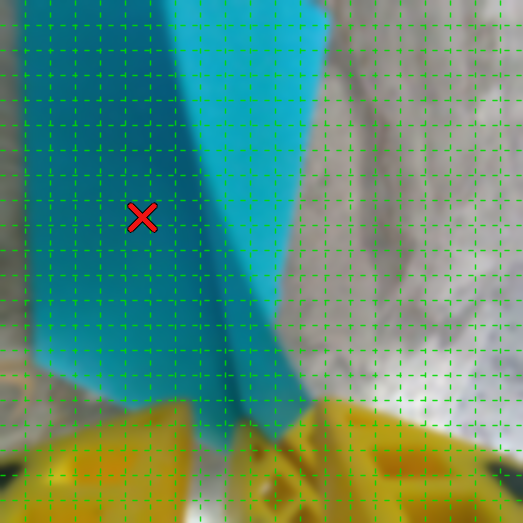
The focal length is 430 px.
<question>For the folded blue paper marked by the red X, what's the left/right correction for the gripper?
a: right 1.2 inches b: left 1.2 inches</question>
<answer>b</answer>
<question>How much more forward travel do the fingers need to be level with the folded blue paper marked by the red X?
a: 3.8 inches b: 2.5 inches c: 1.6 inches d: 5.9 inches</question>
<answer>c</answer>
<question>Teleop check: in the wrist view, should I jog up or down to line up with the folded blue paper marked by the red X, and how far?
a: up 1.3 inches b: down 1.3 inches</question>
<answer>a</answer>
